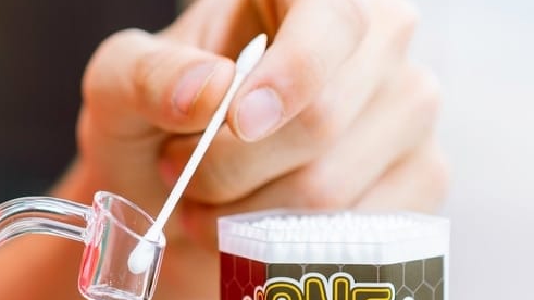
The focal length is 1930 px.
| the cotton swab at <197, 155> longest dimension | 2.9 inches |
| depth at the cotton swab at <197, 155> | 20.3 inches |
